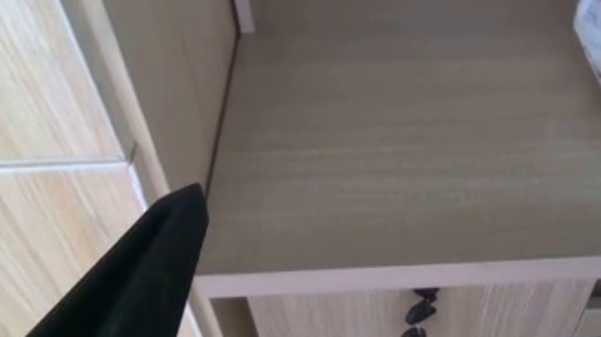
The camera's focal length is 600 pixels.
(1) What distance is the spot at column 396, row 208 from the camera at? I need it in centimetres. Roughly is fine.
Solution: 49 cm.
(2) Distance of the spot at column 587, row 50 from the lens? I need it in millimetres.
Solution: 517 mm.
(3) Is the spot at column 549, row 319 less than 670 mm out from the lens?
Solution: Yes.
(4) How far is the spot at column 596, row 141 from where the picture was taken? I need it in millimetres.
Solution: 518 mm.
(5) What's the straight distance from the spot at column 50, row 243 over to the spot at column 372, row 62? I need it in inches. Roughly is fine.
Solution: 14 in.
